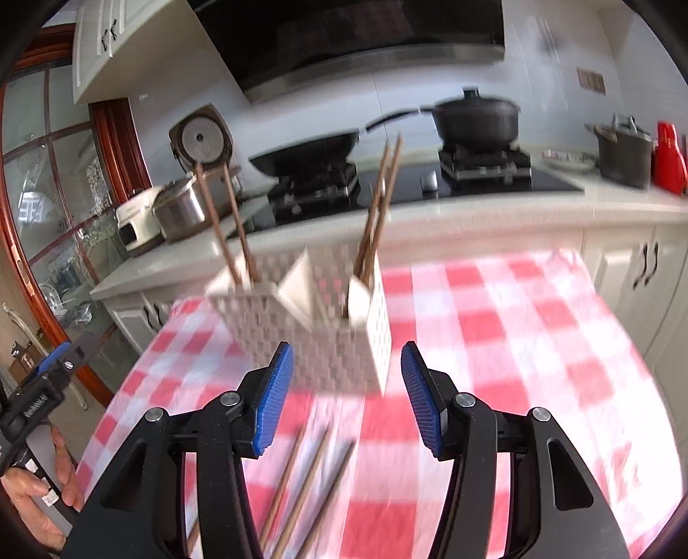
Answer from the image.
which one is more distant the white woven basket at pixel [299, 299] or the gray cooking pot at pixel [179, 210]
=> gray cooking pot
